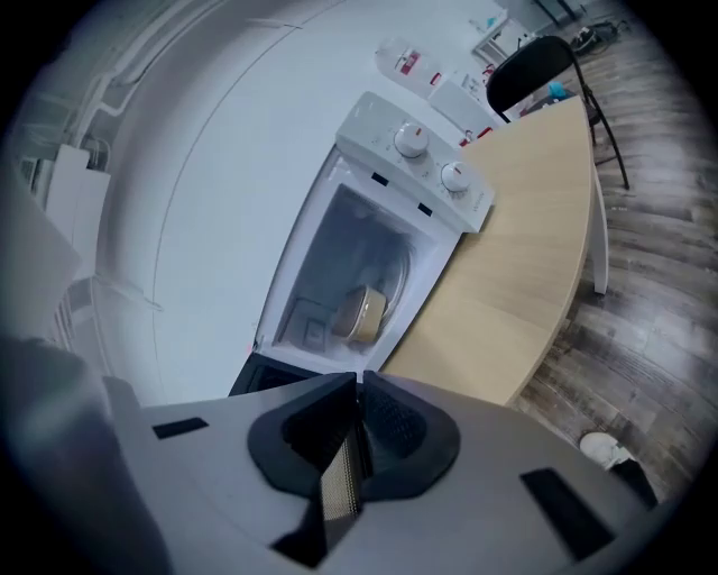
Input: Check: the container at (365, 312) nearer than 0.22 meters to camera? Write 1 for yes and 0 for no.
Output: 0
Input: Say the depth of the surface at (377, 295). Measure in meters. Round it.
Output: Roughly 0.31 meters from the viewpoint.
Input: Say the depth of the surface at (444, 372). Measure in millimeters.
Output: Looks like 206 millimeters.
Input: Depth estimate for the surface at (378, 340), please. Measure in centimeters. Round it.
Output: It's roughly 31 centimeters from the lens.
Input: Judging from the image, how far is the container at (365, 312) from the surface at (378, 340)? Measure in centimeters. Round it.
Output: Somewhere around 6 centimeters.
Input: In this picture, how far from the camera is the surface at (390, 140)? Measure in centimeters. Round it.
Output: Close to 16 centimeters.
